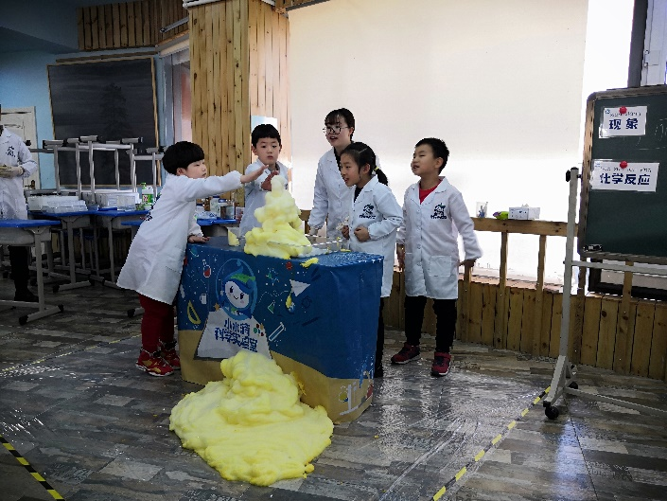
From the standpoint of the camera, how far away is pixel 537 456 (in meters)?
2.01

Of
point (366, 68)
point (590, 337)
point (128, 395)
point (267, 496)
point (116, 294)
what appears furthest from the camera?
point (116, 294)

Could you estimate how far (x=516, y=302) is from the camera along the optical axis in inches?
133

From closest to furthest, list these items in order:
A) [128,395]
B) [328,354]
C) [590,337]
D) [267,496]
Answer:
1. [267,496]
2. [328,354]
3. [128,395]
4. [590,337]

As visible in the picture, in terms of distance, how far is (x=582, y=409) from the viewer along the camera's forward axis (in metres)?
2.46

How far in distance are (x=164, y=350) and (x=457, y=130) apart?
2592 mm

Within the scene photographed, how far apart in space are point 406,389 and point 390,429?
48 centimetres

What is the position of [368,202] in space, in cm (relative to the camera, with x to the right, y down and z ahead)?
(19, -26, 267)

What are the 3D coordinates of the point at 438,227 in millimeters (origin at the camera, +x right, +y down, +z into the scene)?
(618, -134, 2875)

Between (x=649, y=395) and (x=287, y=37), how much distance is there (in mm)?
4346

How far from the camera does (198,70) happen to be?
5.07 meters

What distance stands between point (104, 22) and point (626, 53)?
21.8 feet

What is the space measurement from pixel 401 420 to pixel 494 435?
16.5 inches

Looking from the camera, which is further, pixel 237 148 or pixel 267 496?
pixel 237 148

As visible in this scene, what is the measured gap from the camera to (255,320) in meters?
2.35

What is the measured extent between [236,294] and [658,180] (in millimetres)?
2062

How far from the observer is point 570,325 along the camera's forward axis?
3.16m

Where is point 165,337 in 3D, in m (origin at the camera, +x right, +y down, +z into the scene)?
(-1.03, 0.53, 2.98)

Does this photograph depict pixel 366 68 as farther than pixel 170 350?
Yes

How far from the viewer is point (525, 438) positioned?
7.10 ft

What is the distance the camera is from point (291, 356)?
226 cm

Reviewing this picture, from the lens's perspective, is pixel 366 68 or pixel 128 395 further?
pixel 366 68

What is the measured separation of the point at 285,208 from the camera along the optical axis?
2.31 meters
